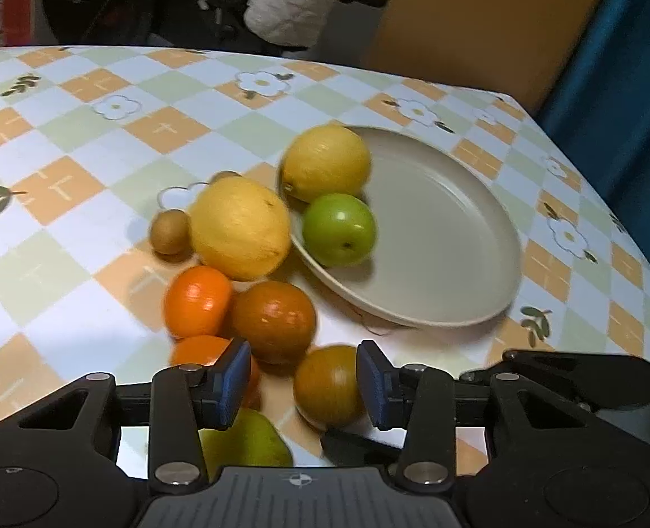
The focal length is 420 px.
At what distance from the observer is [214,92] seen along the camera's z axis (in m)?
0.379

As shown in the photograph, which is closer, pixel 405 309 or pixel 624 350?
pixel 405 309

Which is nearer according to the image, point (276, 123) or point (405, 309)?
point (405, 309)

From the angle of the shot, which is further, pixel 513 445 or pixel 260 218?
pixel 260 218

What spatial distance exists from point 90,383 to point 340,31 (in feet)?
3.900

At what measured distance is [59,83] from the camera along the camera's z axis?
1.071ft

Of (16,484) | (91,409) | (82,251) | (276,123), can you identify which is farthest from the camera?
(276,123)

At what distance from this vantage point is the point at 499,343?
27.9 centimetres

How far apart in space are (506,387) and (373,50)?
692mm

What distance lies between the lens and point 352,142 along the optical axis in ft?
0.915

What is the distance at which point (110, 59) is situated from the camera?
376 millimetres

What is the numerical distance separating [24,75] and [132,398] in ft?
1.358

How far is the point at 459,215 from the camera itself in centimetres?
34.4

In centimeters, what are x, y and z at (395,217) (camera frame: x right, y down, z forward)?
(5.4, -3.5, 32.1)

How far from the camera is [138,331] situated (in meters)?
0.212

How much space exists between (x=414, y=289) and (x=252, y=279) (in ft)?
0.372

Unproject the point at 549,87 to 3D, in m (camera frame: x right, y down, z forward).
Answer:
(0.398, -0.303, 0.616)

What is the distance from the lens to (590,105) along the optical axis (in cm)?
56.7

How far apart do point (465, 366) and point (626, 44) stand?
609 millimetres

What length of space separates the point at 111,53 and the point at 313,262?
0.355 metres

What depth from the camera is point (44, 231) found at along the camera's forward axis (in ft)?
0.749

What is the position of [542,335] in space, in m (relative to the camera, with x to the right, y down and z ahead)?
(0.170, 0.056, 0.296)

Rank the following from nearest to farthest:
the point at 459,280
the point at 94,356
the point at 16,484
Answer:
the point at 16,484
the point at 94,356
the point at 459,280
